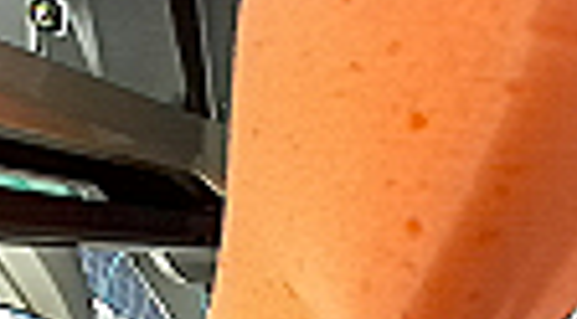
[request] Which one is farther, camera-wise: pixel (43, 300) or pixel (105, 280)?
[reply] pixel (105, 280)
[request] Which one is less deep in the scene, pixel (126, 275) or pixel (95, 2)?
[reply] pixel (95, 2)
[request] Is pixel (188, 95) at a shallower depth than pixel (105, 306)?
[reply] yes
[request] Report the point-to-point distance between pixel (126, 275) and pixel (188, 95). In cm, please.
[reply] 80.6 cm
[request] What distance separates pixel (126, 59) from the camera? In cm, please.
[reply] 51.5 cm
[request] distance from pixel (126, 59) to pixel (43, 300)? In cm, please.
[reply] 30.1 cm
